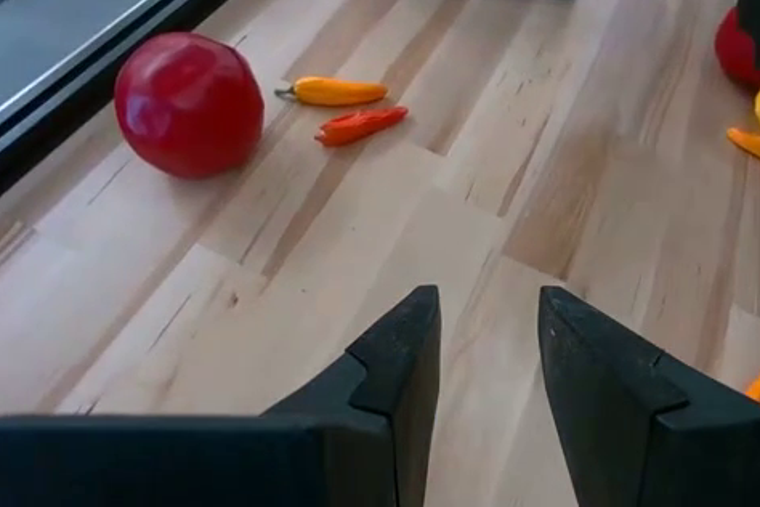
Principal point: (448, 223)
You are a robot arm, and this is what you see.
In metres, what are the coordinates of the red pepper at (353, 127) in a camera-aligned frame (x forward, y left, z up) whose origin is the gripper's fingertip point? (0.187, 0.064, 0.073)
